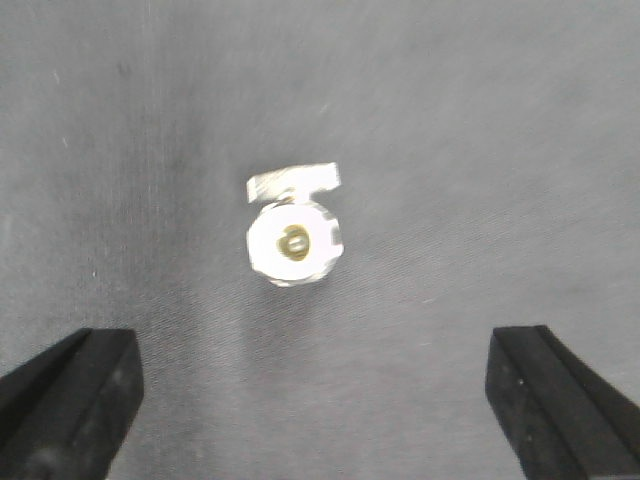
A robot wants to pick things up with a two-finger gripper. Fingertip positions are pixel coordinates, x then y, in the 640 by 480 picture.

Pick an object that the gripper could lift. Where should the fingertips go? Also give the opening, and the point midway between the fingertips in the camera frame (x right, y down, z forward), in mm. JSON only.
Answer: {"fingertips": [[296, 183], [297, 305]], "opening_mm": 59, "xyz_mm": [-5, 12, 239]}

